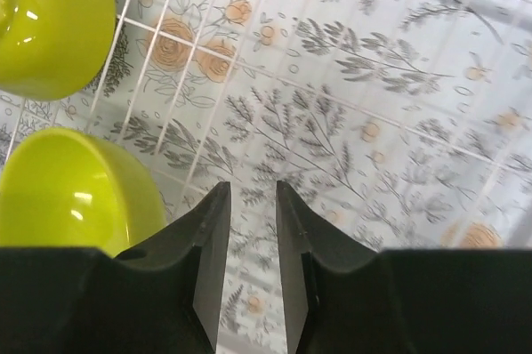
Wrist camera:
Operator: Swinging the camera right or left: which one points it more away from the lime-green bowl located at <74, 189>?
Robot: right
Operator: Rotate the picture 90 degrees anticlockwise: which edge, top or bottom, is the lime-green bowl located at <74, 189> now closer to?
Robot: bottom
Operator: Should the operator aim the camera further left or right to push the dish rack located at <365, 77> out of the frame sooner?
Robot: left
